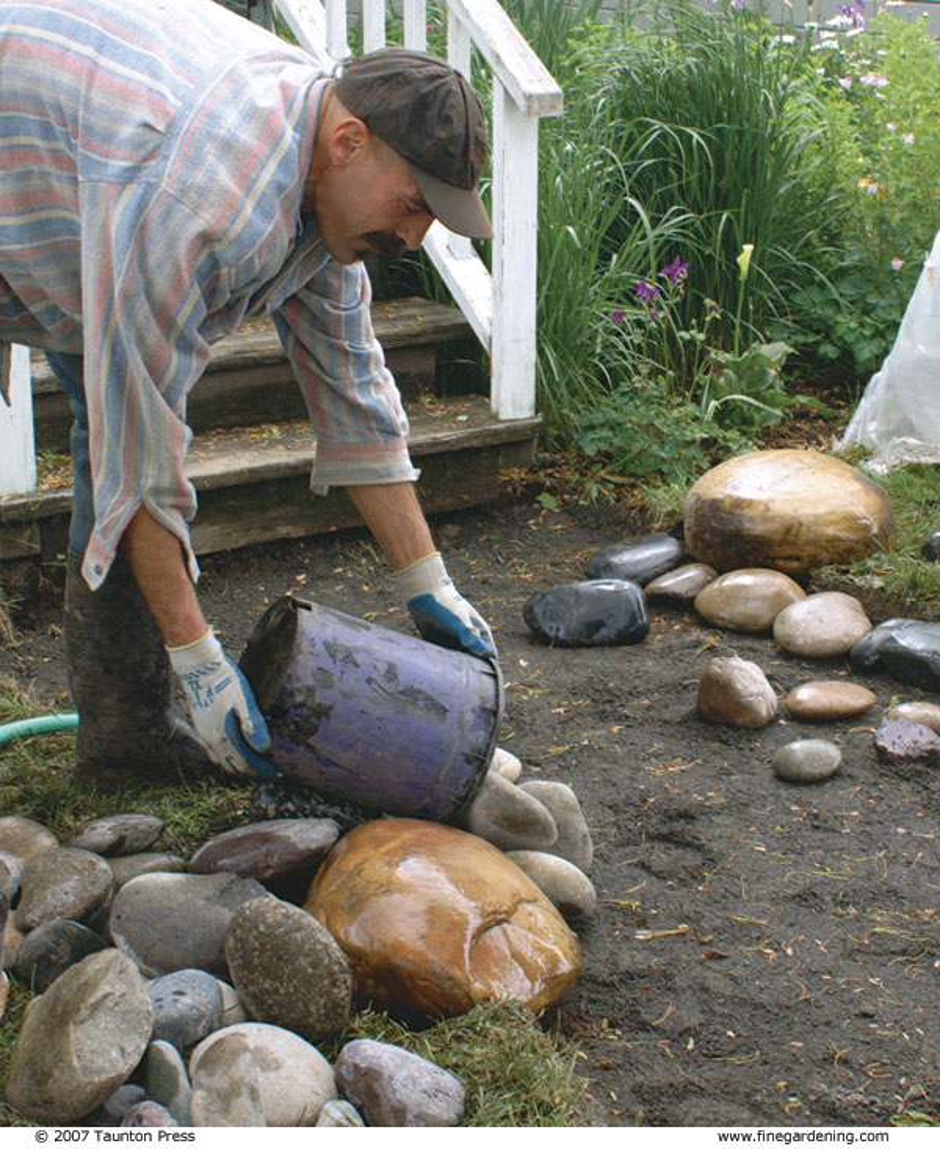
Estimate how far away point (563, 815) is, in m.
2.51
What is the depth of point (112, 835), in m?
2.41
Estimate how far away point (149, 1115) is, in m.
1.71
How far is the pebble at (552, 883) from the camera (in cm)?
233.6
